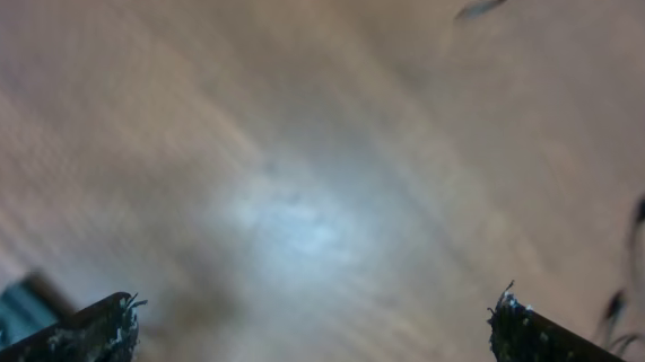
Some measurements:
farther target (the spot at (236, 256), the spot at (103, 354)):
The spot at (236, 256).
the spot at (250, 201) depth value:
33.6 cm.
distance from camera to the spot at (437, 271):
38.3 cm.
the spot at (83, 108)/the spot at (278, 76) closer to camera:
The spot at (83, 108).
